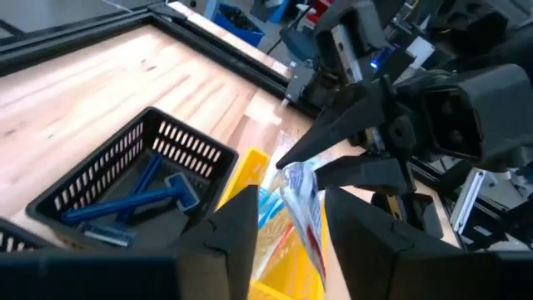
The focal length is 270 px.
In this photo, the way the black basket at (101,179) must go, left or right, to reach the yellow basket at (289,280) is right.
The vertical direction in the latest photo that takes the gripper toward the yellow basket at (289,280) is down.
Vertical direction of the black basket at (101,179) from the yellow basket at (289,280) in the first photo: up
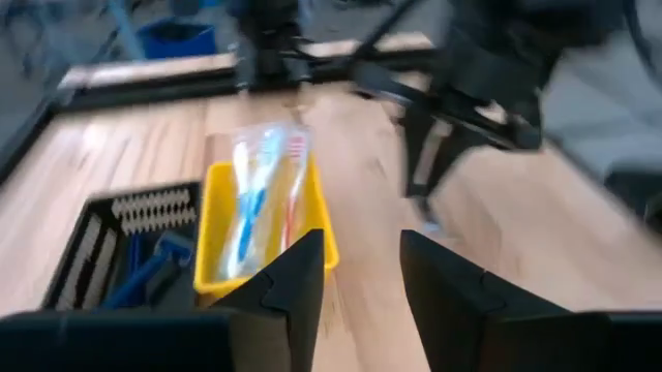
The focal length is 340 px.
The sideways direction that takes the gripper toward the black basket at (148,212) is left.
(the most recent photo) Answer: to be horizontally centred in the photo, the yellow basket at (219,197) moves right.
